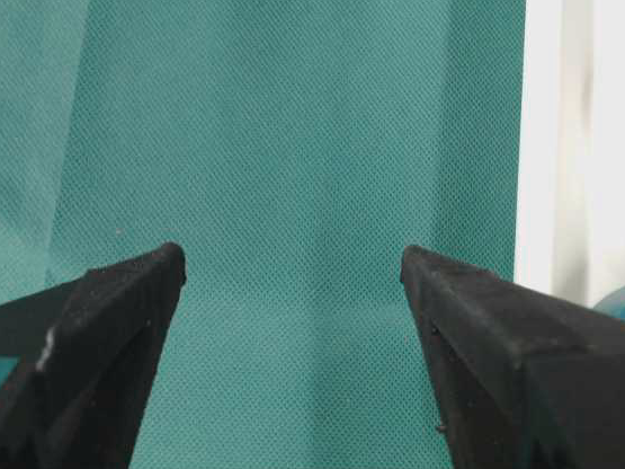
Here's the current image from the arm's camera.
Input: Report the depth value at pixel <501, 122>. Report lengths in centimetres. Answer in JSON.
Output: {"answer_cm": 24.7}
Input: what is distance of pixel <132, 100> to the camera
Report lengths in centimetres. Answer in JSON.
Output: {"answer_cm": 23.2}
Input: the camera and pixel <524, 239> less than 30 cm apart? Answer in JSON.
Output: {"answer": true}
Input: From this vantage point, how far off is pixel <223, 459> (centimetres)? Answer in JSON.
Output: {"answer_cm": 22.1}
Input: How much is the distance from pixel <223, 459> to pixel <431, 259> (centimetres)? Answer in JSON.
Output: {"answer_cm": 11.6}
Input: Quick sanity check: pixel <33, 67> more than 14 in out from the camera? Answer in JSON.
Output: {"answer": false}
